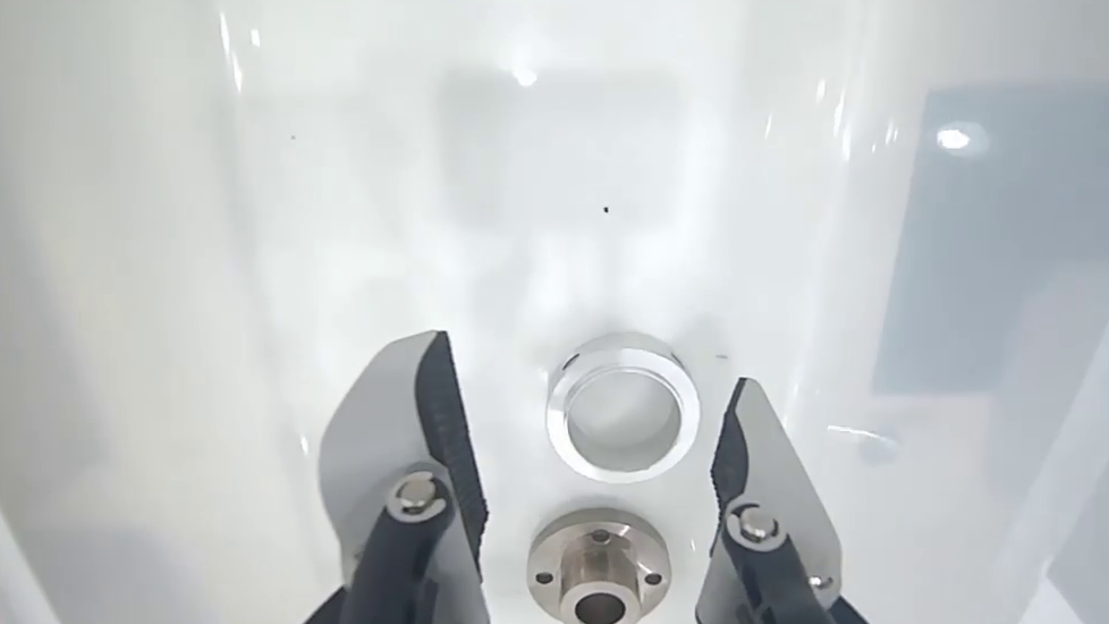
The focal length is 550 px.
the depth at the flanged steel hub? Reply in plain English.
Looks like 7.6 inches.
How wide should I open the fingers to get around the flanged steel hub? Reply in plain English.
It's about 2.2 inches across.
